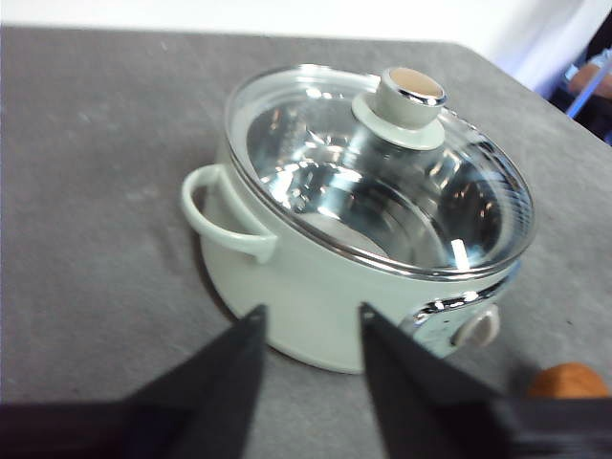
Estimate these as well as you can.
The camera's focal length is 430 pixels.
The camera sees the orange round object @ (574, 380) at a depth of 34 centimeters.
